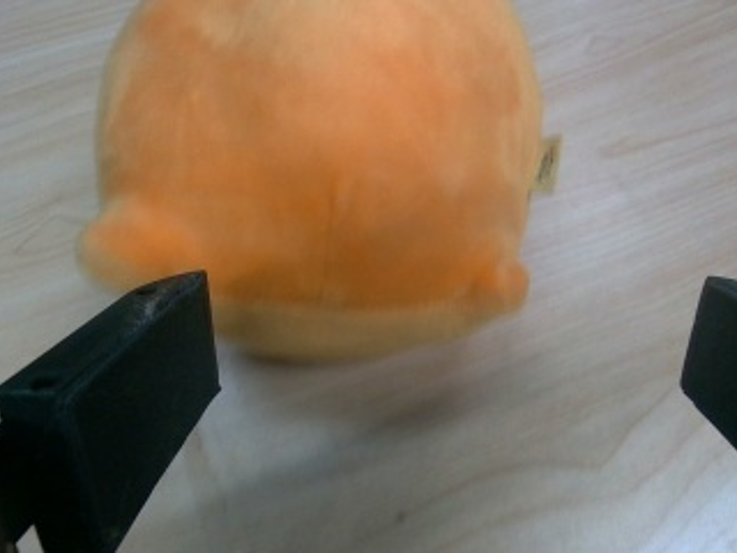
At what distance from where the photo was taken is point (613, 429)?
16.0cm

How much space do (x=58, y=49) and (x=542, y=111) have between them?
243 millimetres

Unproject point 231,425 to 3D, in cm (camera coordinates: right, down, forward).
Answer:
(-4.6, 5.1, 17.3)

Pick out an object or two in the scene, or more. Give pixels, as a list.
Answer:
- orange plush toy (318, 173)

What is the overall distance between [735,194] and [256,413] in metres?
0.207

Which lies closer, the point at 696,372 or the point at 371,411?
the point at 696,372

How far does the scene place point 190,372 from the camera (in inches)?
3.45

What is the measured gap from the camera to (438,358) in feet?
0.578

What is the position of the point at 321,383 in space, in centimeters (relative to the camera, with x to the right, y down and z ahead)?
(-1.6, 3.7, 17.6)

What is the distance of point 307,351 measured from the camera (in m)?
0.178

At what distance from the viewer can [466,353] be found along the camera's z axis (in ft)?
0.578

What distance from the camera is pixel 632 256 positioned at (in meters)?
0.186

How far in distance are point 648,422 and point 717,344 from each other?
3.61 inches

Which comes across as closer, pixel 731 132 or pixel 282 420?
pixel 282 420

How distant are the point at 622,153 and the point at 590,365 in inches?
3.83

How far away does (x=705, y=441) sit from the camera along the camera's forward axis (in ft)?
0.512

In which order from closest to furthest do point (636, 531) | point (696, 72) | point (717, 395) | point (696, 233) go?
1. point (717, 395)
2. point (636, 531)
3. point (696, 233)
4. point (696, 72)

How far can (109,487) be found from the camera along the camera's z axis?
0.067 meters
